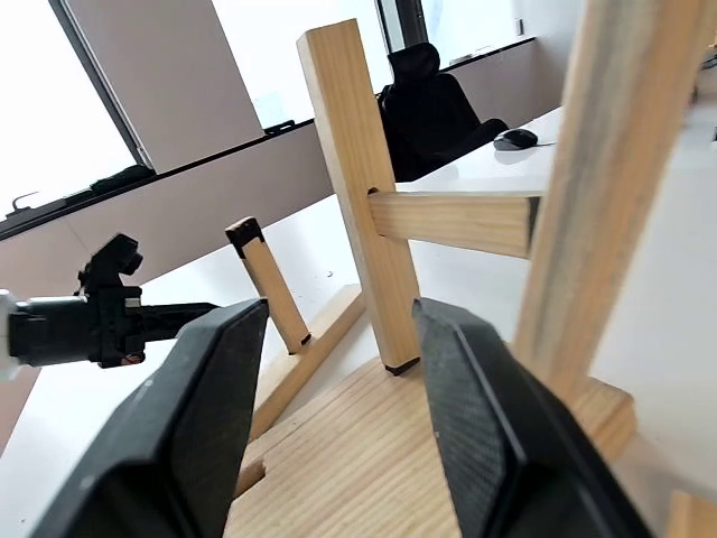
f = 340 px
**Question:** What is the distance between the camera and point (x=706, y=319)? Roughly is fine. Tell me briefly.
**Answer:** It's roughly 21 cm from the lens.

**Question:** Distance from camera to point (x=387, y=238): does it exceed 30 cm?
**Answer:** Nope.

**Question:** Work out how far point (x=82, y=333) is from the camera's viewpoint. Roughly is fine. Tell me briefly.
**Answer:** Estimated at 24 cm.

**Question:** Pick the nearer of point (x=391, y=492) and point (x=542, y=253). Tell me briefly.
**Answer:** Point (x=542, y=253) sits closer.

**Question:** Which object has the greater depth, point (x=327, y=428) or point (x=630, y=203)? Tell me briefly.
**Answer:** I think point (x=327, y=428).

